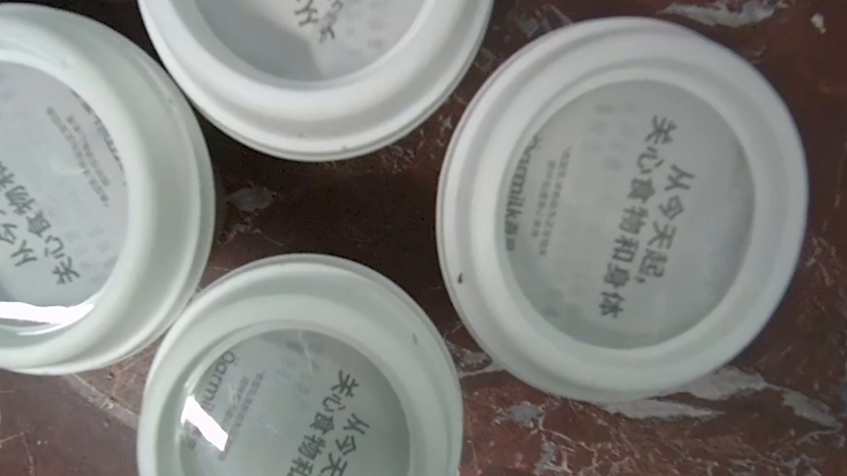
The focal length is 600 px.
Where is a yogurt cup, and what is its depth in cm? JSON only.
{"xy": [621, 210], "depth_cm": 12.5}
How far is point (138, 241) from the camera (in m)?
0.117
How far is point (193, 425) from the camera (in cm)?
12.7
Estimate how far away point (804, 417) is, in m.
0.200
